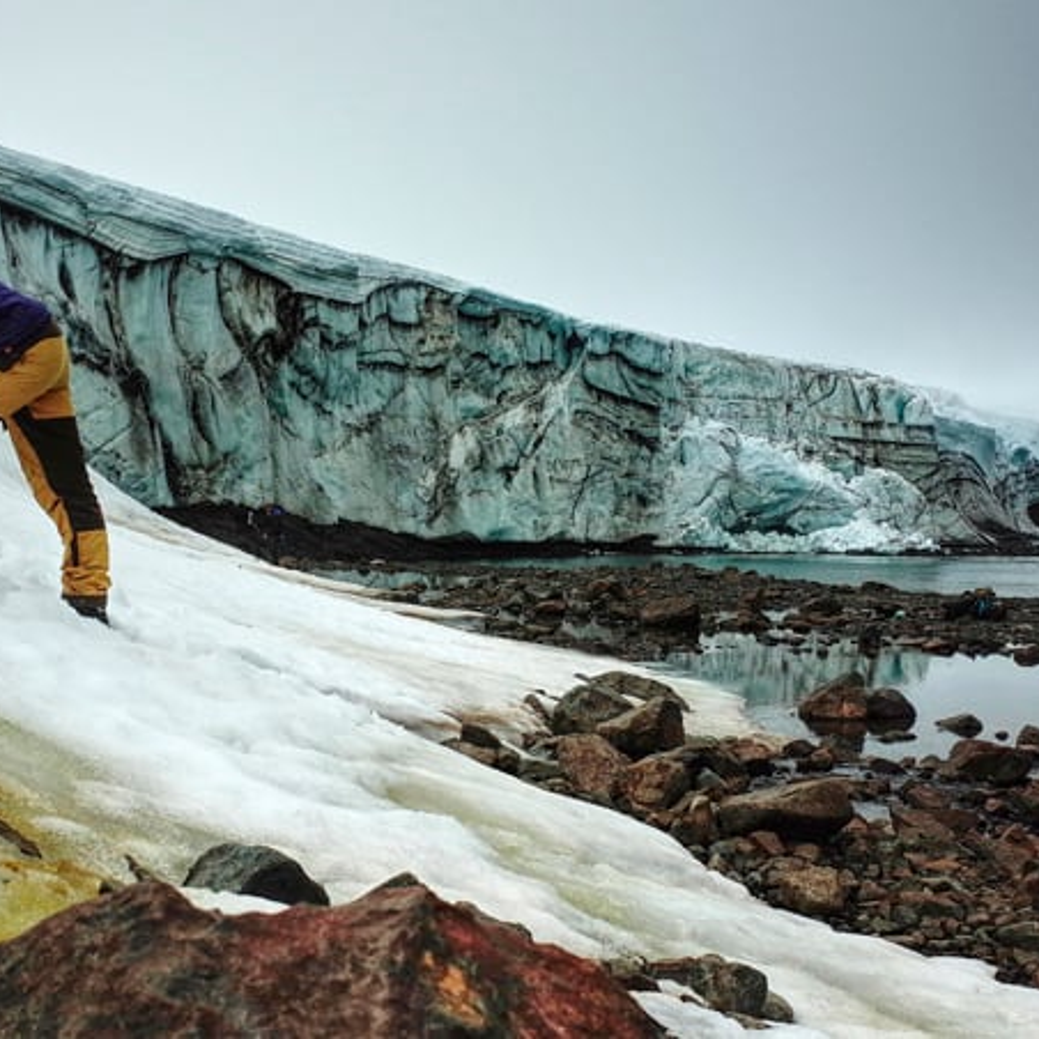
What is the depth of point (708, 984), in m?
2.740
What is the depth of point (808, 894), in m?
4.684
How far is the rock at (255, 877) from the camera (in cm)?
232.8
